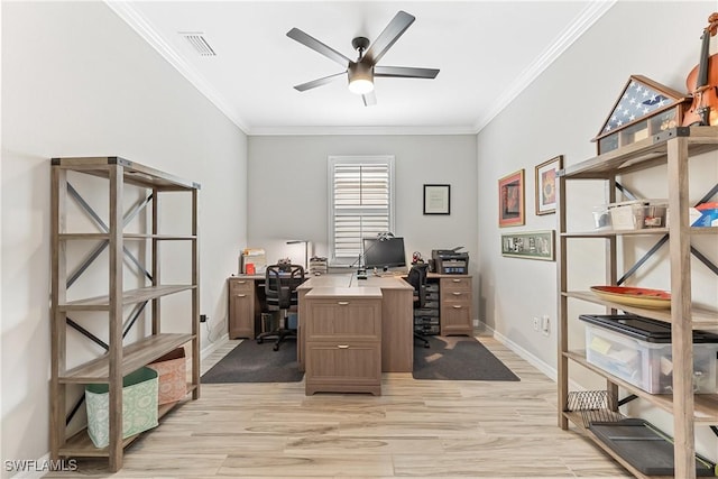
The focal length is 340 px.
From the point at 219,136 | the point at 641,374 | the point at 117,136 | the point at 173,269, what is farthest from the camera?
the point at 219,136

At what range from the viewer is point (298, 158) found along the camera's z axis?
490 centimetres

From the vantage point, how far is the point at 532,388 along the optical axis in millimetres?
2719

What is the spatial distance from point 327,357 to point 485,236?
2917 millimetres

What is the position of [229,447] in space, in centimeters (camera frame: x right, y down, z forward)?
(-74, 119, 197)

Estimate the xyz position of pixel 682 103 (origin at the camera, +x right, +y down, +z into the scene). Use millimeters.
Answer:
(1504, -631, 1596)

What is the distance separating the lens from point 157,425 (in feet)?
7.02

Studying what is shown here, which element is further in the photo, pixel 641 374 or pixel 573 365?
pixel 573 365

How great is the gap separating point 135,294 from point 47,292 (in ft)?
1.56

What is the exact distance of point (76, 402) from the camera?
6.31 ft

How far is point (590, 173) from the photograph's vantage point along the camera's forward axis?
208cm

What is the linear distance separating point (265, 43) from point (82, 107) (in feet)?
4.56

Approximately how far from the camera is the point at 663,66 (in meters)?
1.82

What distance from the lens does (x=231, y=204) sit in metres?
4.27

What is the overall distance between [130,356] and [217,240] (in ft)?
6.27

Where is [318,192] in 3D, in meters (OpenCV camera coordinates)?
(-0.59, -0.67, 4.91)

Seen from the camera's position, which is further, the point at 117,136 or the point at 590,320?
the point at 117,136

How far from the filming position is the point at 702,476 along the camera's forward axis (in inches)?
60.7

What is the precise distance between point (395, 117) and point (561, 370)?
3.41 metres

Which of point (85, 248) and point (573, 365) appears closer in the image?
point (85, 248)

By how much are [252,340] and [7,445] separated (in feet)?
8.43

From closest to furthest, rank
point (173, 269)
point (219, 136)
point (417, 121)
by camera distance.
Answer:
point (173, 269), point (219, 136), point (417, 121)

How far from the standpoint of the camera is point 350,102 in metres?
3.92
